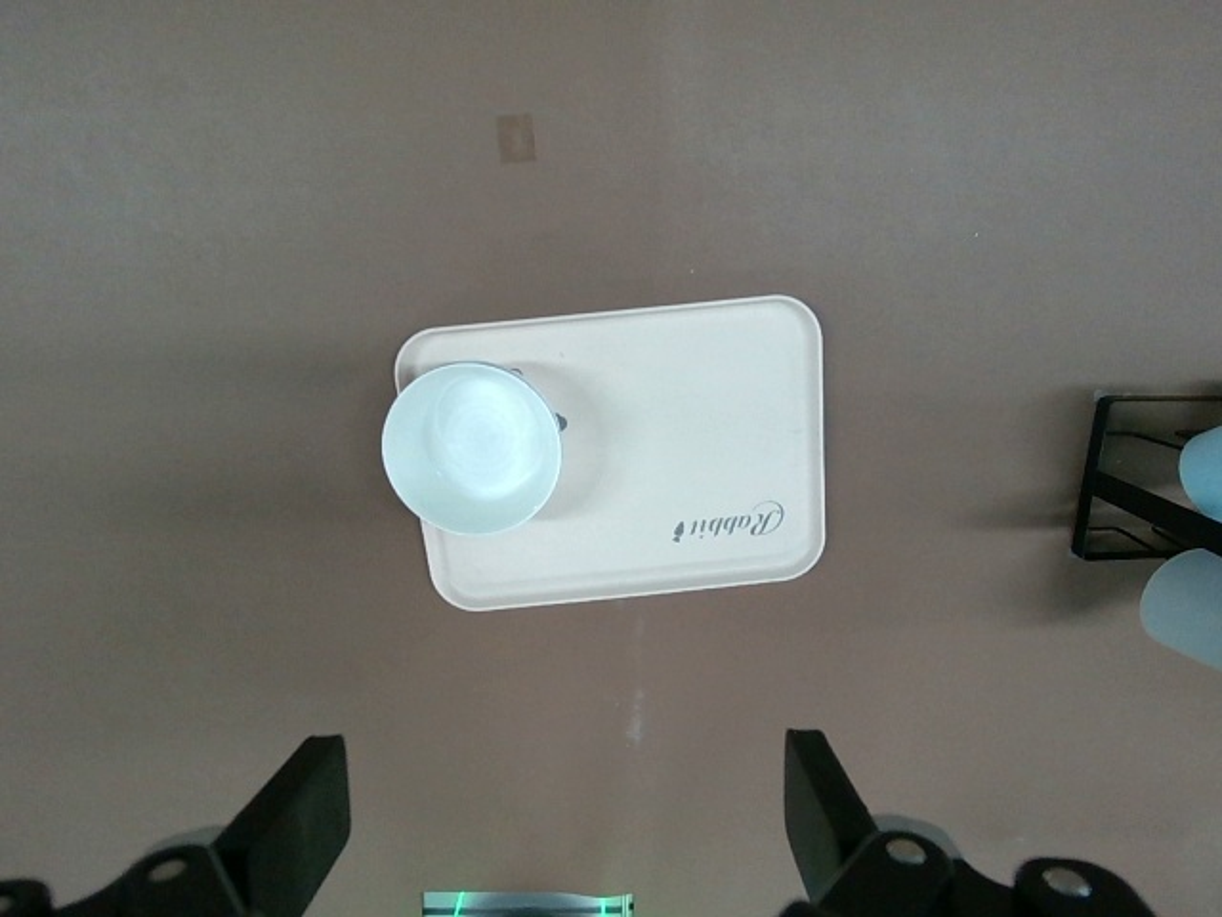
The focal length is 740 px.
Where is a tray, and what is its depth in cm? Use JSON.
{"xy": [690, 488], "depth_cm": 56.7}
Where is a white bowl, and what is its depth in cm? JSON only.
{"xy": [468, 434], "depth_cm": 53.3}
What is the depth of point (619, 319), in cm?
53.0
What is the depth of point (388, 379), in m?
0.538
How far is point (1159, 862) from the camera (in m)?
0.682
